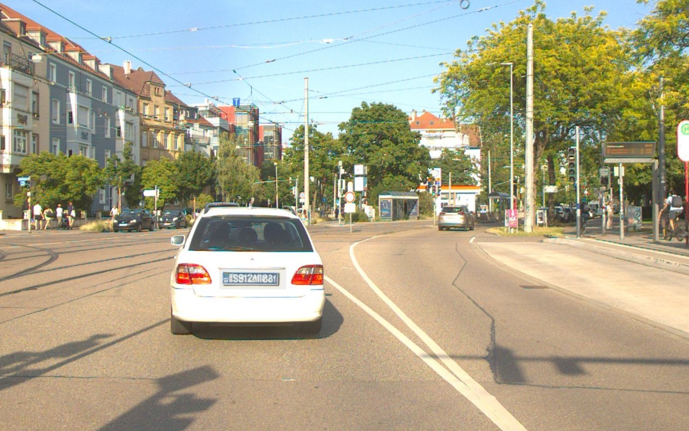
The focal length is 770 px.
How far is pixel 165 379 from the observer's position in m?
6.98

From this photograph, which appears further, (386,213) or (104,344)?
(386,213)

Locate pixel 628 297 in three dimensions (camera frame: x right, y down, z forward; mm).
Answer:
(4714, 1303, 12873)

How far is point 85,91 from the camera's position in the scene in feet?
246

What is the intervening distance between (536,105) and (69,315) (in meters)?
38.6

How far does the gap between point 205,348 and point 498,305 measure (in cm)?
558

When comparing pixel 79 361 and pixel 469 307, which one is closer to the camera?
pixel 79 361

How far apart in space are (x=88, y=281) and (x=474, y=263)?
10.3m

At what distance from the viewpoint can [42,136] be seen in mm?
64201

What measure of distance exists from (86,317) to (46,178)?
59145 millimetres

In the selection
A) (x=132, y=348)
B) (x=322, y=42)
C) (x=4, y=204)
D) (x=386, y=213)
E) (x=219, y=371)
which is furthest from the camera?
(x=386, y=213)

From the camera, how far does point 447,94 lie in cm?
4968

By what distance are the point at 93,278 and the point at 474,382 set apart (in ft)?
36.0

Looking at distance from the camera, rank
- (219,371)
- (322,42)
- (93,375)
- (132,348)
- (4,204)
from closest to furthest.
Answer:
(93,375), (219,371), (132,348), (322,42), (4,204)

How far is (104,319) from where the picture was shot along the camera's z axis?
10.2 meters

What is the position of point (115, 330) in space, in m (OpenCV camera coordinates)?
(-2.83, 1.34, 9.42)

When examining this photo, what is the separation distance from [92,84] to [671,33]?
61.1 meters

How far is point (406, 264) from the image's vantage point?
20.4 meters

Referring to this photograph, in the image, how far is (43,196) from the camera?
56.3 m

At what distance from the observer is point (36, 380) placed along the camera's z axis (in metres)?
6.61

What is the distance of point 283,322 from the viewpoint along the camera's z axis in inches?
311

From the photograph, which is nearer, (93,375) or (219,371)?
(93,375)

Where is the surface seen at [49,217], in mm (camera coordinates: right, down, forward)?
(-19776, 142, 51054)
